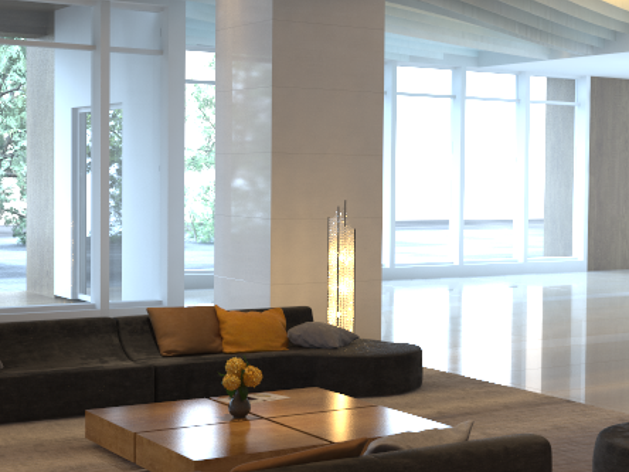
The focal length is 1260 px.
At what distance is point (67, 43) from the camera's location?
13.6 meters

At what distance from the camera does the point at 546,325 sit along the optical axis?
1407 cm

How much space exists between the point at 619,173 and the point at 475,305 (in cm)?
748

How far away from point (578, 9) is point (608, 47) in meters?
2.27

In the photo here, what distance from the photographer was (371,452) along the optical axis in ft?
16.8

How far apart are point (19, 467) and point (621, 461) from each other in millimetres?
3386

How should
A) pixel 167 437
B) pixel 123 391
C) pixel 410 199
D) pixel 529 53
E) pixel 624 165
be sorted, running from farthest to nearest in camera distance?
1. pixel 624 165
2. pixel 410 199
3. pixel 529 53
4. pixel 123 391
5. pixel 167 437

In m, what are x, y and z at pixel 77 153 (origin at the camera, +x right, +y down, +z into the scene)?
(-2.52, -0.88, 13.82)

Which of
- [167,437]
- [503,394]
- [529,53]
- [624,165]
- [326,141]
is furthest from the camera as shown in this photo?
[624,165]

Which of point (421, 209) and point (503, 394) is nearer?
point (503, 394)

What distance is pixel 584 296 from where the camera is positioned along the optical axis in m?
17.4

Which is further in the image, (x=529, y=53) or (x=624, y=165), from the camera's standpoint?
(x=624, y=165)

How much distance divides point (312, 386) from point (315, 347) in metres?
0.50

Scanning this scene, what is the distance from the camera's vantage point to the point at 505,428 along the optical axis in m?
8.23

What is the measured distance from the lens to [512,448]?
16.8 ft

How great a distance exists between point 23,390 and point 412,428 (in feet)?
9.20

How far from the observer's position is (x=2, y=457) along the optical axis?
24.8 ft

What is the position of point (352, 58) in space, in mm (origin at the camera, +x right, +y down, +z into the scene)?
(373, -1737, 12342)

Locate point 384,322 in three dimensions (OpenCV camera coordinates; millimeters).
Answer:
(805, 986, 14342)

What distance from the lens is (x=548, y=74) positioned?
21777 mm

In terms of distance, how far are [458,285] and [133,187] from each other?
6.66 m

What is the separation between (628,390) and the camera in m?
9.75

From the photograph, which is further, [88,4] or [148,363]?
[88,4]
